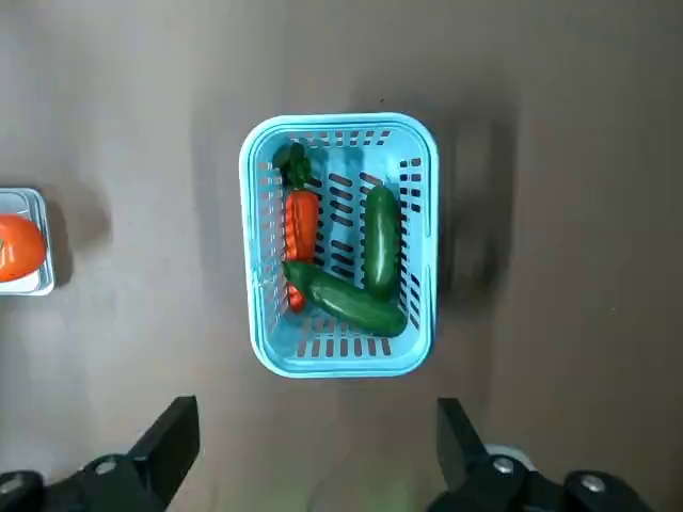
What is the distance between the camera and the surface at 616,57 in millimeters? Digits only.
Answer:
528
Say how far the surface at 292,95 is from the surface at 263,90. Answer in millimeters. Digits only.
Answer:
39
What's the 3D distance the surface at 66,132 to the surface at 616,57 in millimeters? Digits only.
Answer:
728
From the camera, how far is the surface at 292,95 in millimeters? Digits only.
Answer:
538
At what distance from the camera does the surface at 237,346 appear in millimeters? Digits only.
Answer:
606
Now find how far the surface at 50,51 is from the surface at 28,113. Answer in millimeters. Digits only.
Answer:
86
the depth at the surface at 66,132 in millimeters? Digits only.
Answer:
548
